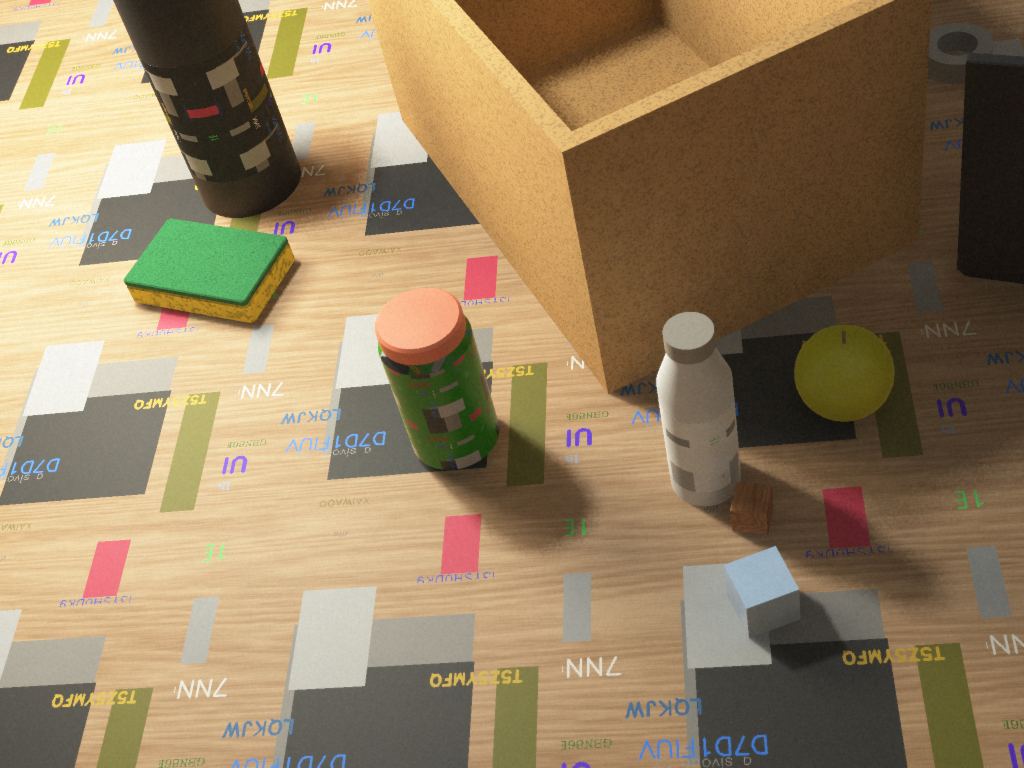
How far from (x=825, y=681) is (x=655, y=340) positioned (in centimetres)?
26.9

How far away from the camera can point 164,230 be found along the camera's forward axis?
1.156 metres

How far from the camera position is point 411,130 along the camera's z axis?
1223 mm

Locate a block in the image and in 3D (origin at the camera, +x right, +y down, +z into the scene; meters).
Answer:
(762, 592), at (0.147, 0.122, 0.829)

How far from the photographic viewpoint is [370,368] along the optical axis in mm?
1050

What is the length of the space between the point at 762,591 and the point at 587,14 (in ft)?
1.999

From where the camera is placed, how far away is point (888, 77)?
91.2cm

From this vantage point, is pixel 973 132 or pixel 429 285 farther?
pixel 429 285

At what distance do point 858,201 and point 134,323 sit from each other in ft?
1.855

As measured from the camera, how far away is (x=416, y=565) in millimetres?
926

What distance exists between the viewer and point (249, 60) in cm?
110.9

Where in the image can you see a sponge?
[210, 270]

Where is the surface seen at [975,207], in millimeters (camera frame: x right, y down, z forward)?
(306, -116, 935)

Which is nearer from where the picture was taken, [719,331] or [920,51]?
[920,51]

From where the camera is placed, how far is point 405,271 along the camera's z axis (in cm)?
111.2

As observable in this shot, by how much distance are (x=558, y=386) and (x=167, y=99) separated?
39.0 cm

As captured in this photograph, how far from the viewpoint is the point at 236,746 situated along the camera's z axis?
0.861m

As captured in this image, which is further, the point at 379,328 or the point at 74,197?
the point at 74,197

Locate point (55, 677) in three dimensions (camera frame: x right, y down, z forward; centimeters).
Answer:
(-29.6, 19.0, 91.7)
